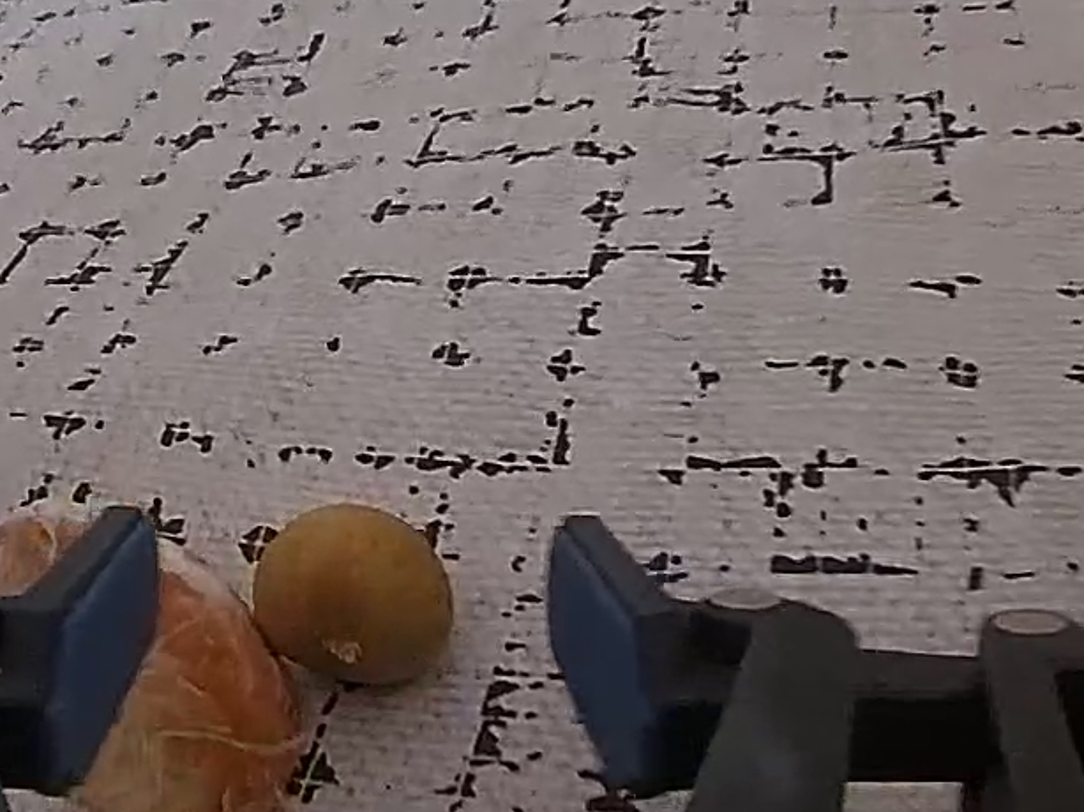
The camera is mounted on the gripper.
Is the yellow-green round fruit seen at 353,590 too wide to grasp if the fingers open to 0.01 metres? (Y/N)
Answer:
Y
Camera stays still; the yellow-green round fruit seen at 353,590 moves. Right or left to be horizontally centred?
Answer:
right
